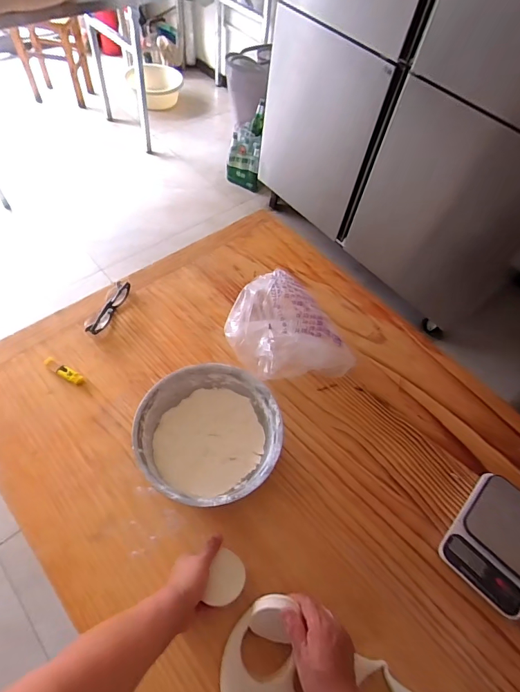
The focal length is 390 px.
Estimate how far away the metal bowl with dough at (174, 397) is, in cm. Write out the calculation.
Edge pixels: (132, 435), (283, 435)
Real span ≈ 26.9 cm
Apparent span = 283 − 132 = 151 px
Distance from the camera = focal length × real span ÷ apparent span = 390 × 26.9 ÷ 151 = 69.5 cm
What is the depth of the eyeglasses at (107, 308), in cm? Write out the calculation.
Edge pixels: (129, 282), (89, 333)
Real span ≈ 14.5 cm
Apparent span = √((129 − 89)² + (333 − 282)²) = 65 px
Distance from the camera = focal length × real span ÷ apparent span = 390 × 14.5 ÷ 65 = 87.0 cm
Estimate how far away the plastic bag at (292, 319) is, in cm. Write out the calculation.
Edge pixels: (260, 275), (340, 375)
Real span ≈ 26.8 cm
Apparent span = √((340 − 260)² + (375 − 275)²) = 128 px
Distance from the camera = focal length × real span ÷ apparent span = 390 × 26.8 ÷ 128 = 81.7 cm
